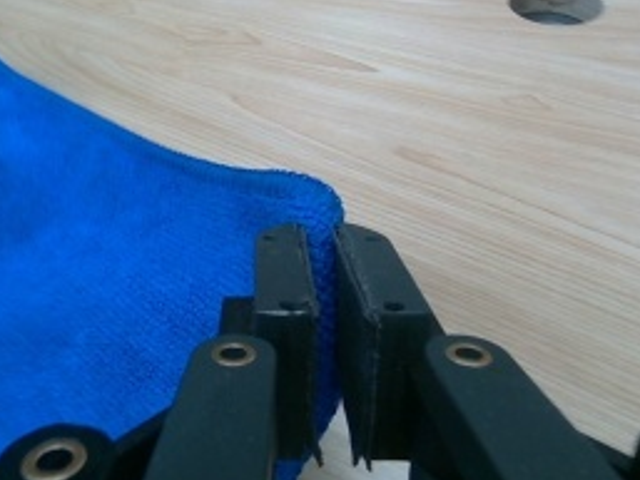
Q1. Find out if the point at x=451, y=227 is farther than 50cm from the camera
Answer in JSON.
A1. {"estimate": false}

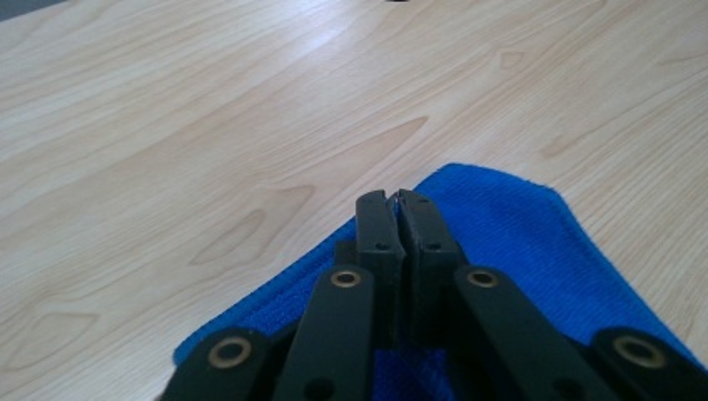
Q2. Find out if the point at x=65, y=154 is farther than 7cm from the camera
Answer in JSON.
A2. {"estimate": true}

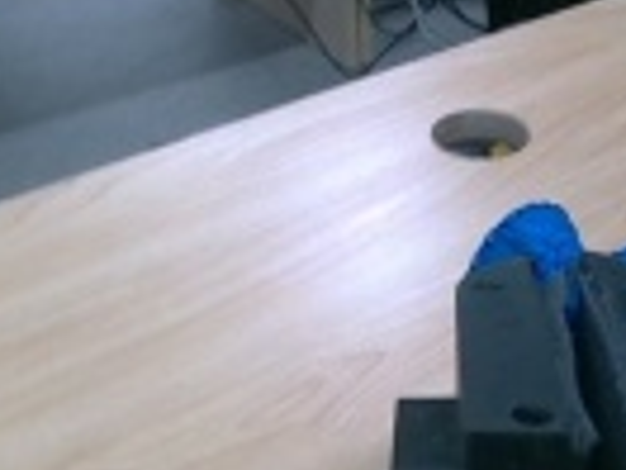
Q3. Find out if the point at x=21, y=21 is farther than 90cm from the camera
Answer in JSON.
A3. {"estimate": true}

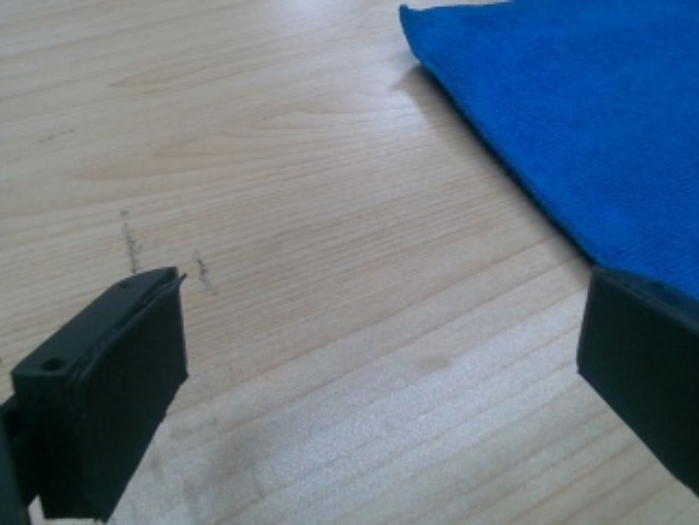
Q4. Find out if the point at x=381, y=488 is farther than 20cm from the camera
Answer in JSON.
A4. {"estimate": false}

